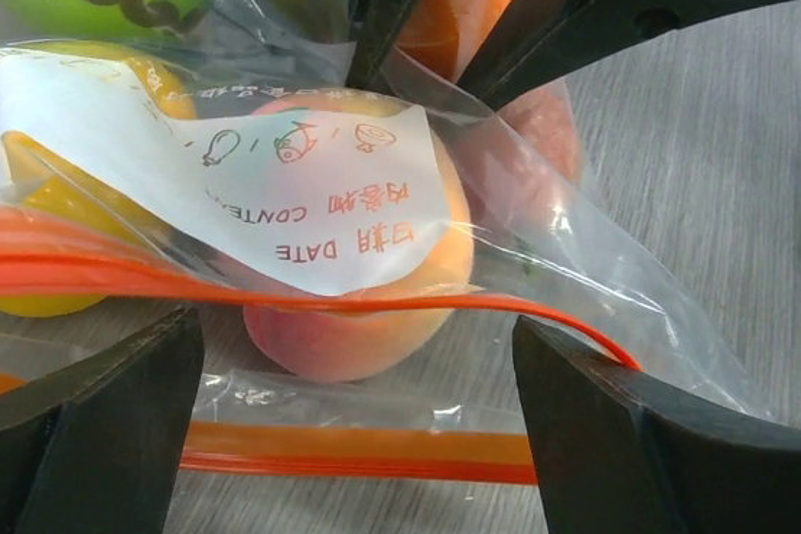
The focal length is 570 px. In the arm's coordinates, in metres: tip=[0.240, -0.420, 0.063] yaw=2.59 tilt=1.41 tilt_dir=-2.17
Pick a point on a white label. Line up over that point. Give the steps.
White label: at (328, 202)
Going straight down, the gripper lands at: (356, 323)
Offset right in the picture ≈ -0.015 m
Offset up in the picture ≈ 0.011 m
Picture right, in the arm's axes = (cos(yaw), sin(yaw)) = (cos(2.59), sin(2.59)) = (-0.852, 0.524)
Picture up, in the arm's axes = (-sin(yaw), cos(yaw)) = (-0.524, -0.852)
Move = offset right * picture right + offset up * picture up = -0.015 * (-0.852, 0.524) + 0.011 * (-0.524, -0.852) = (0.007, -0.017) m
New position = tip + move = (0.240, -0.420) + (0.007, -0.017) = (0.247, -0.437) m
Distance to move = sqrt(0.007^2 + (-0.017)^2) = 0.018 m
Lined up already (within 0.02 m)? 0.018 < 0.02, so yes
